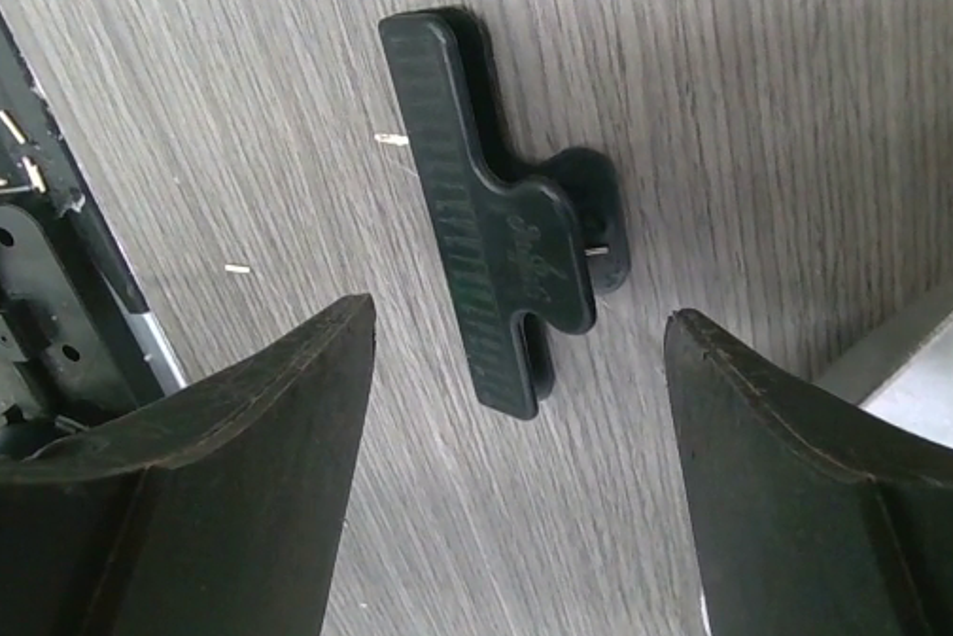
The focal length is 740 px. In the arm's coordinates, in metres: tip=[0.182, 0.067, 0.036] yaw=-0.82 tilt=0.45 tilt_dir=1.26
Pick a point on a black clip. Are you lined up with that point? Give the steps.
Black clip: at (530, 237)
Where the gripper would land: (529, 288)
Error right in the image ≈ 0.000 m
Error up in the image ≈ 0.012 m
Image right, in the arm's axes = (cos(yaw), sin(yaw)) = (cos(-0.82), sin(-0.82)) = (0.682, -0.731)
Image up, in the arm's axes = (-sin(yaw), cos(yaw)) = (0.731, 0.682)
Move = error right × image right + error up × image up = 0.000 × (0.682, -0.731) + 0.012 × (0.731, 0.682) = (0.009, 0.008) m
Goal = tip + move = (0.182, 0.067) + (0.009, 0.008) = (0.191, 0.075) m
Distance to move = √(0.009² + 0.008²) = 0.012 m
Lined up (within 0.02 m)? 0.012 < 0.02, so yes
